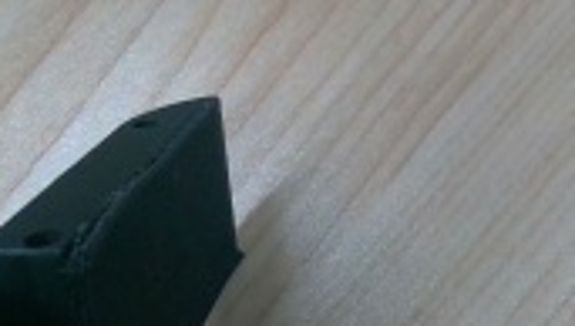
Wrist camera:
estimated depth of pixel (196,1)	12.8 centimeters
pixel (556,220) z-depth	10.0 centimeters
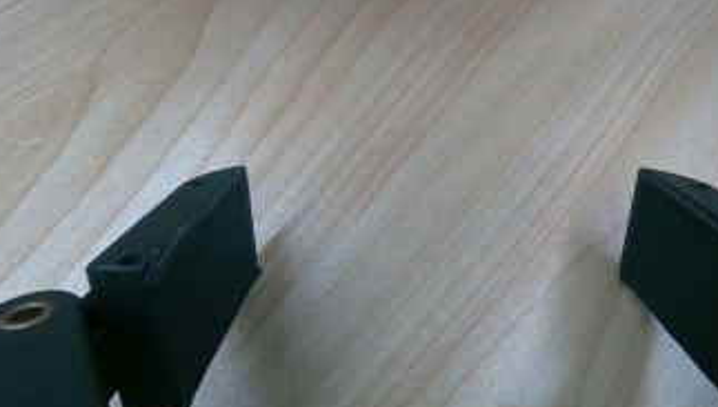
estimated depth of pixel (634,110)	11.6 centimeters
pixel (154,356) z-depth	6.6 centimeters
